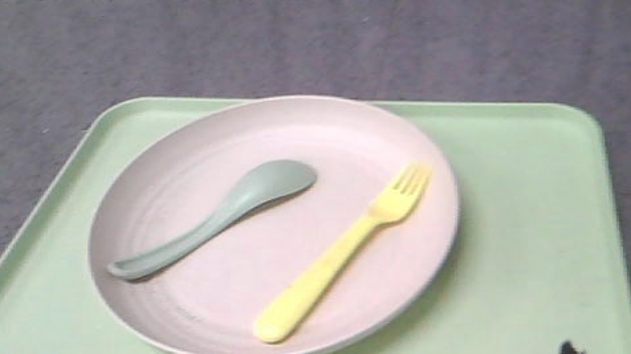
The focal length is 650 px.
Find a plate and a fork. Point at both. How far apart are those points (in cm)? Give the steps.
Plate: pixel (195, 309), depth: about 38.4 cm
Fork: pixel (398, 199), depth: about 42.3 cm
Offset in the image plane: about 13.8 cm
Depth offset = 42.3 - 38.4 = 3.9 cm
Straight-line distance = sqrt(offset in the image plane^2 + depth offset^2) = sqrt(13.8^2 + 3.9^2) = 14.3 cm
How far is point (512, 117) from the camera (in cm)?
48.4
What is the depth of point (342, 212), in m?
0.427
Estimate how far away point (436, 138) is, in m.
0.478
